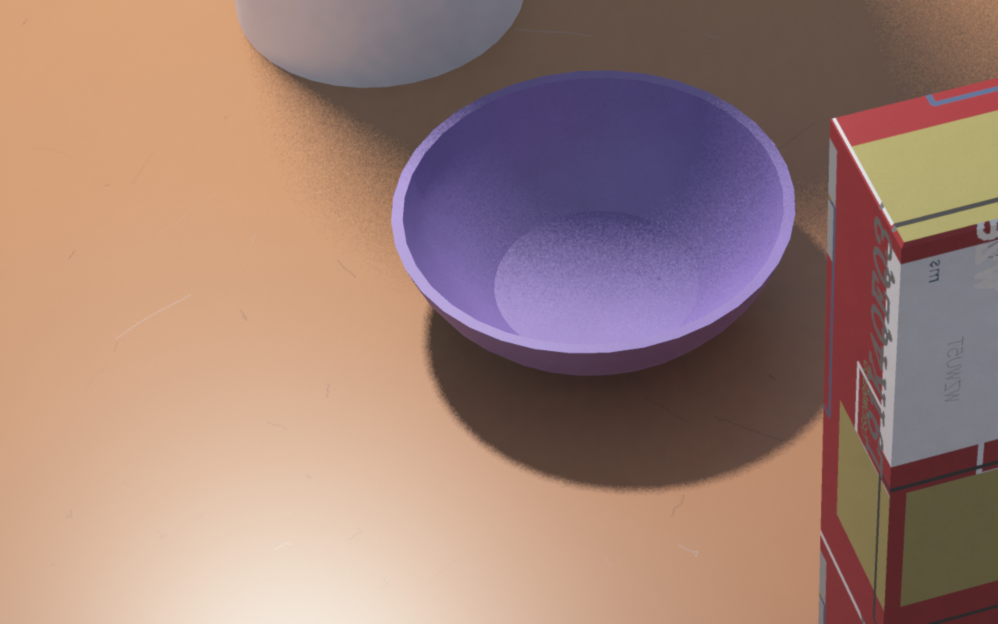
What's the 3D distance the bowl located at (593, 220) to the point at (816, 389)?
0.085 meters.

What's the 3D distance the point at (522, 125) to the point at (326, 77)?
0.078 meters.

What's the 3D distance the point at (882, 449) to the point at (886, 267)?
0.051 meters.

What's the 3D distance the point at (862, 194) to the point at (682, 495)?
0.202 meters.

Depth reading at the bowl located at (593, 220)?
0.846 meters.

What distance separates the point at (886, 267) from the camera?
0.589 meters.

